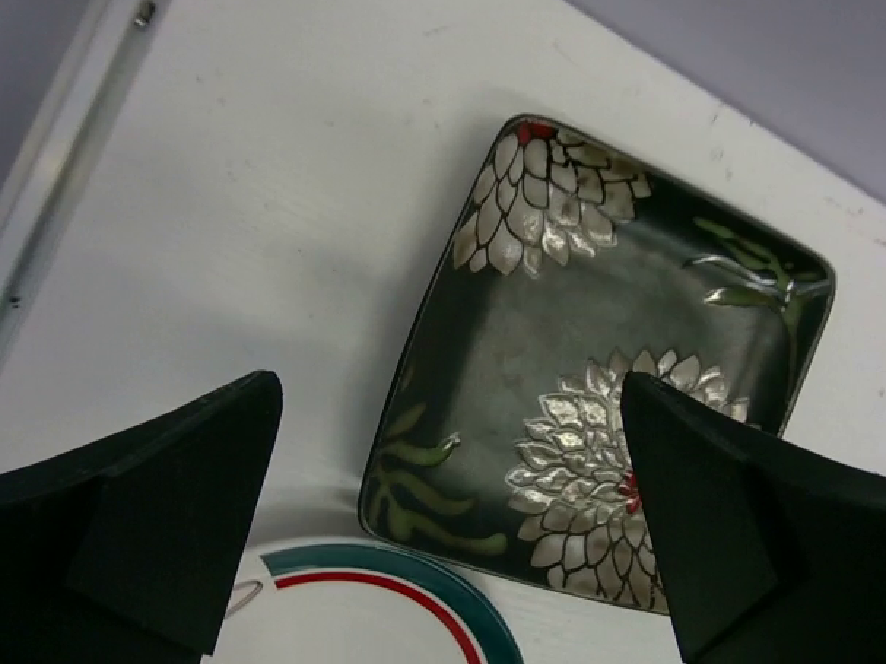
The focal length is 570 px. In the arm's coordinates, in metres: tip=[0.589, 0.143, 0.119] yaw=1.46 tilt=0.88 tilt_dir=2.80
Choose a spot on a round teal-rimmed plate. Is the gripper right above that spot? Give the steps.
Round teal-rimmed plate: pixel (336, 599)
Spot straight below the gripper: (403, 355)
Offset right in the image ≈ -0.029 m
Offset up in the image ≈ -0.104 m
Image right, in the arm's axes = (cos(yaw), sin(yaw)) = (cos(1.46), sin(1.46)) = (0.111, 0.994)
Image up, in the arm's axes = (-sin(yaw), cos(yaw)) = (-0.994, 0.111)
Move = offset right × image right + offset up × image up = -0.029 × (0.111, 0.994) + (-0.104) × (-0.994, 0.111) = (0.100, -0.040) m
Goal = tip + move = (0.589, 0.143) + (0.100, -0.040) = (0.689, 0.103) m
Distance to move = √(0.100² + (-0.040)²) = 0.108 m
Lined up (within 0.02 m)? 0.108 ≥ 0.02, so no
